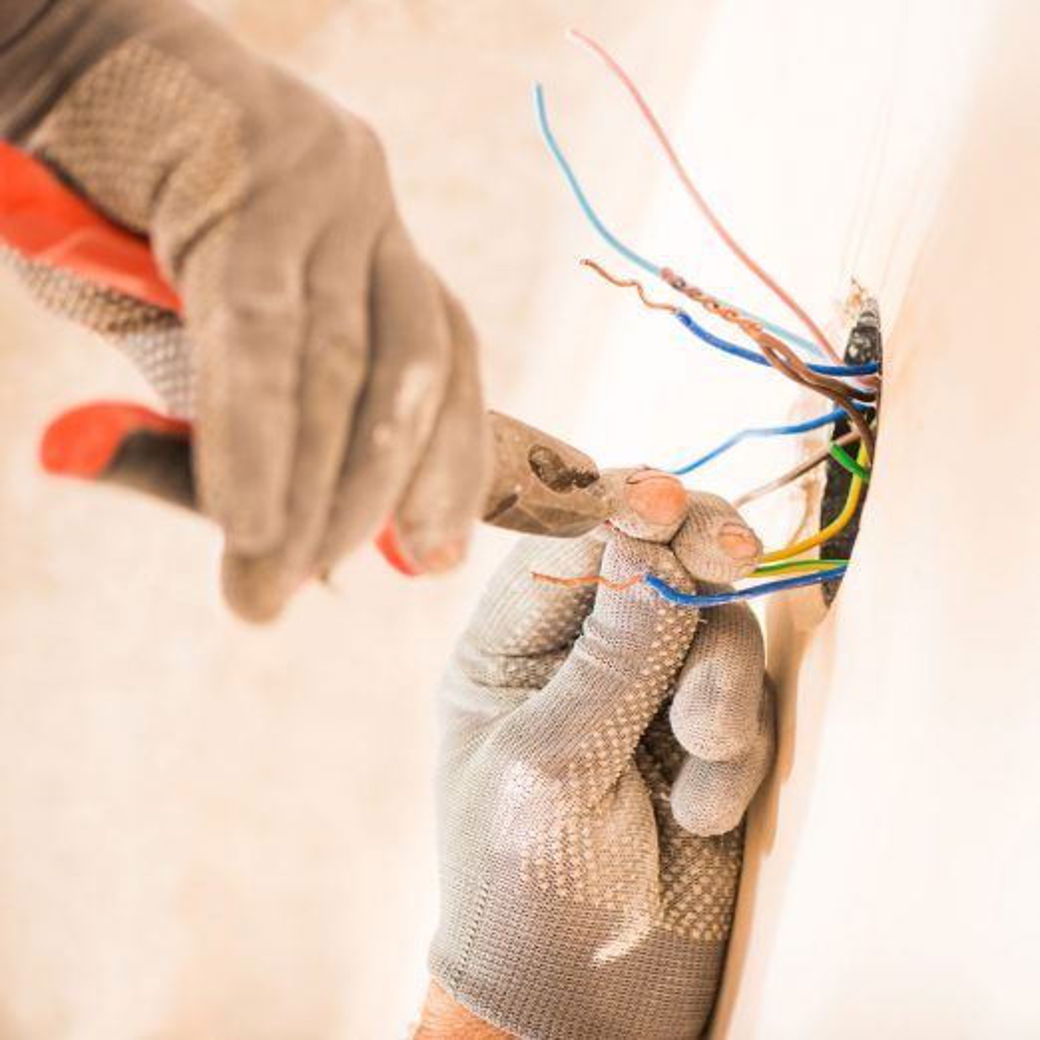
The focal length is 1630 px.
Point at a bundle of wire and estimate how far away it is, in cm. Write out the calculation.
Pixel: (770, 353)
Edges: (574, 30), (833, 576)
Span in the image = √((833 − 574)² + (576 − 30)²) = 604 px
Real span ≈ 17.4 cm
Depth = focal length × real span ÷ span in the image = 1630 × 17.4 ÷ 604 = 47.0 cm
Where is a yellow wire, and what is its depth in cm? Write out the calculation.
Pixel: (831, 524)
Edges: (772, 562), (867, 455)
Span in the image = √((867 − 772)² + (562 − 455)²) = 143 px
Real span ≈ 4.1 cm
Depth = focal length × real span ÷ span in the image = 1630 × 4.1 ÷ 143 = 46.7 cm
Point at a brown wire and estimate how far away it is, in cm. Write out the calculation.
Pixel: (783, 357)
Edges: (664, 267), (873, 437)
Span in the image = √((873 − 664)² + (437 − 267)²) = 269 px
Real span ≈ 7.6 cm
Depth = focal length × real span ÷ span in the image = 1630 × 7.6 ÷ 269 = 46.1 cm
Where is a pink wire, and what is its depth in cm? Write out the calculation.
Pixel: (696, 194)
Edges: (576, 30), (835, 361)
Span in the image = √((835 − 576)² + (361 − 30)²) = 420 px
Real span ≈ 12.4 cm
Depth = focal length × real span ÷ span in the image = 1630 × 12.4 ÷ 420 = 48.1 cm
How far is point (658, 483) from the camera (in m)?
0.46
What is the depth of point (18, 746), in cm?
65.9
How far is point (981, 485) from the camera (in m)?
0.39
